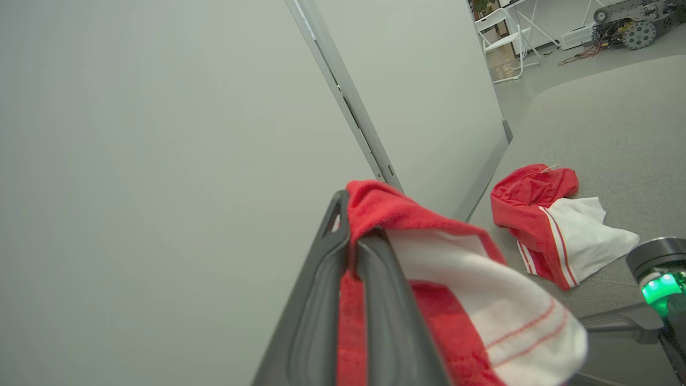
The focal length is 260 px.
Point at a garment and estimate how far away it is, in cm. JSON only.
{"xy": [568, 245], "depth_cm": 40.3}
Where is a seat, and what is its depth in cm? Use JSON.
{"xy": [499, 15], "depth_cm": 257.6}
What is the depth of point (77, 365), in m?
0.339
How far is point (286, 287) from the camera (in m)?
0.564
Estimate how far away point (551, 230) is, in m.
0.418
